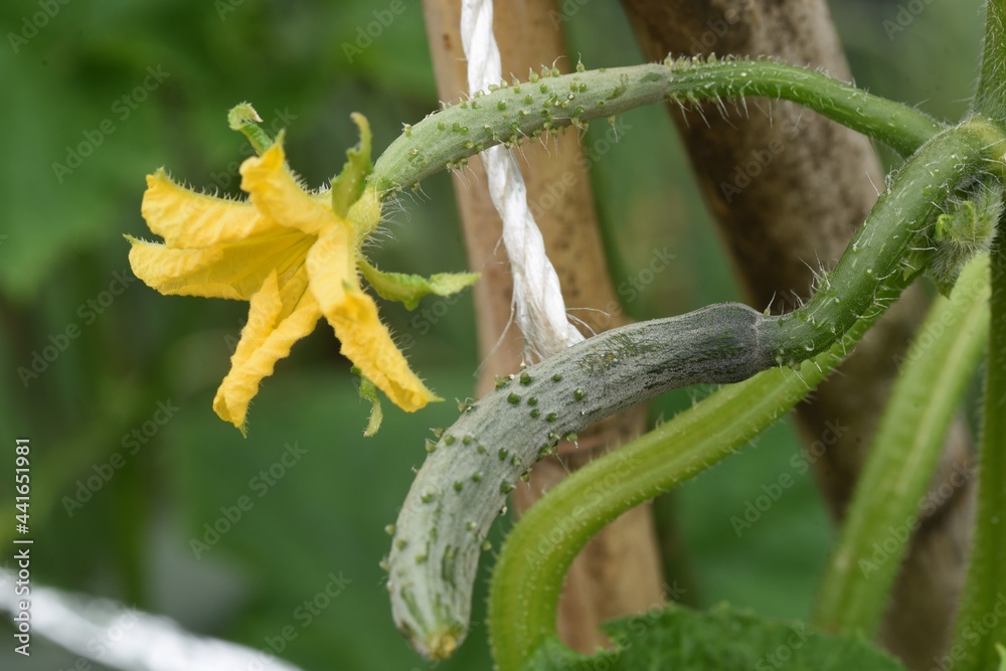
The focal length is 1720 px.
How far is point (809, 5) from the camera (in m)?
0.239
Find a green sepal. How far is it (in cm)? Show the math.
Position in the image: (413, 284)
Edge pixels: (367, 281), (474, 283)
Apparent span = √((474 - 367)² + (283 - 281)²) = 107 px
Actual span ≈ 1.2 cm
Depth = focal length × actual span / apparent span = 1720 × 1.2 / 107 = 19.3 cm
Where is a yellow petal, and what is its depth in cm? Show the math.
Position in the image: (219, 265)
Edge pixels: (133, 271), (304, 259)
Apparent span = √((304 - 133)² + (271 - 259)²) = 171 px
Actual span ≈ 1.9 cm
Depth = focal length × actual span / apparent span = 1720 × 1.9 / 171 = 19.1 cm
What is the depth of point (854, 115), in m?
0.203
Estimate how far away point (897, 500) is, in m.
0.256
